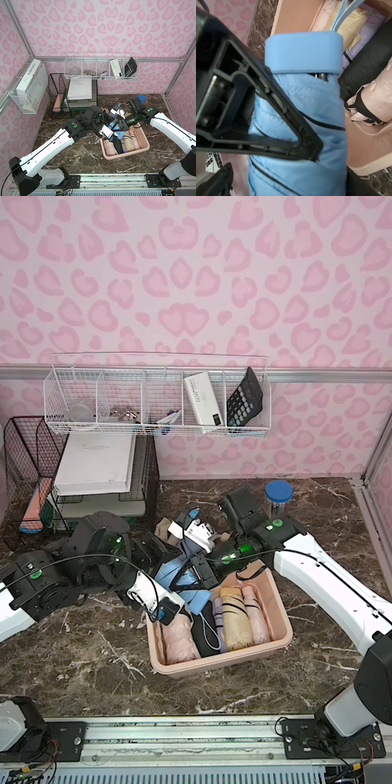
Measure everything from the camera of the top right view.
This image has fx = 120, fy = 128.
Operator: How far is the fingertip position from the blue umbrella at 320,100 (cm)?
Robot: 6.1
